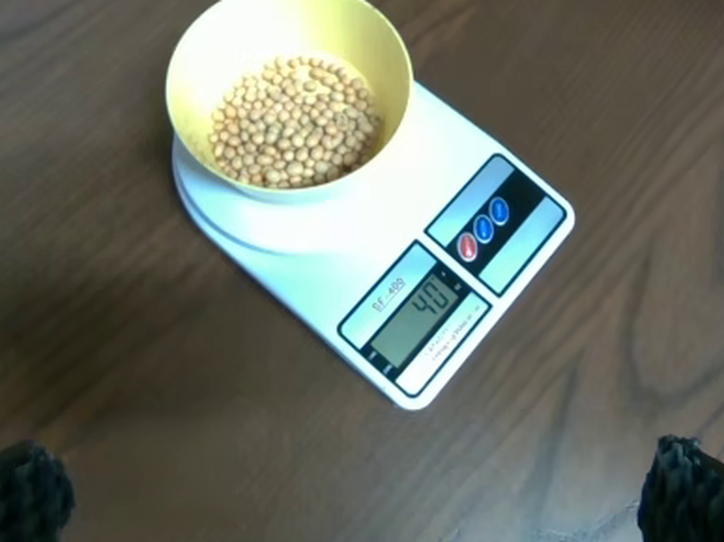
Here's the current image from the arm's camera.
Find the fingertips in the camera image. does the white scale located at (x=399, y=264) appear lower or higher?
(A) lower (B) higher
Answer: B
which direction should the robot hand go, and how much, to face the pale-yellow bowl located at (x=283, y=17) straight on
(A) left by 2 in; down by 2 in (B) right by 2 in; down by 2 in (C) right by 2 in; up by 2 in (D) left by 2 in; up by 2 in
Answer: D
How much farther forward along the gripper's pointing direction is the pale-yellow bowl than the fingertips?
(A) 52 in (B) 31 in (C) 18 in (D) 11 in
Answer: D
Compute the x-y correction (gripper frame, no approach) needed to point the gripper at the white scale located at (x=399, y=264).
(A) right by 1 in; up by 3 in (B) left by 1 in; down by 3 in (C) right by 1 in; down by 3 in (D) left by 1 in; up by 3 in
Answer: C
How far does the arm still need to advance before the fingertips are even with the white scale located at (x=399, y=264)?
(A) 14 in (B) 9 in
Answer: B
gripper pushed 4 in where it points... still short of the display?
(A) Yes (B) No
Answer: A
